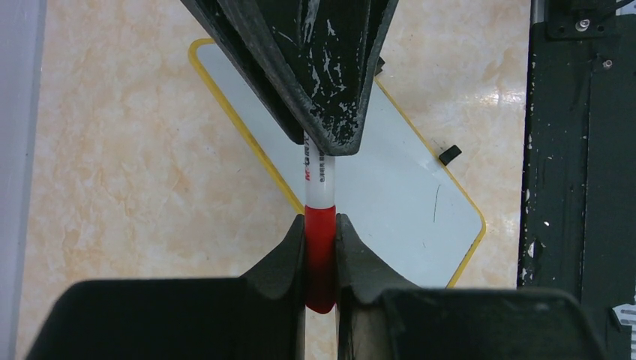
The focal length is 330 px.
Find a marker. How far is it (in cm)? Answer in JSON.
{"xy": [319, 163], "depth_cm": 10.5}
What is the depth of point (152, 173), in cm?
46.6
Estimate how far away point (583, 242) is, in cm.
37.3
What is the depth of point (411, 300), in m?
0.036
